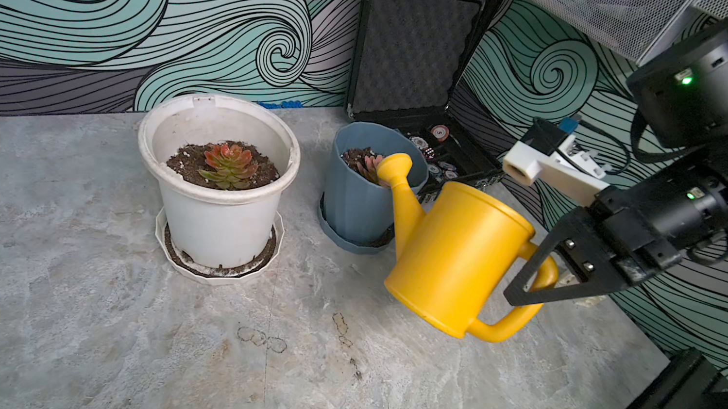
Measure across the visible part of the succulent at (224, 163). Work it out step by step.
True size: about 5.8 cm
Edge pixels: (204, 154), (251, 177)
Size in pixels = sqrt((251 - 204)^2 + (177 - 154)^2) = 52 px
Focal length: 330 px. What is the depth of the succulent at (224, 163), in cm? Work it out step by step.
Distance from the camera = focal length * true size / size in pixels = 330 * 5.8 / 52 = 36.8 cm
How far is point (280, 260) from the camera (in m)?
0.46
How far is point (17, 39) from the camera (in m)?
0.45
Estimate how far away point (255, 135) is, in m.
0.42
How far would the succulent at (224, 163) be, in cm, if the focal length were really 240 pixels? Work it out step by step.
Distance from the camera = focal length * true size / size in pixels = 240 * 5.8 / 52 = 26.8 cm
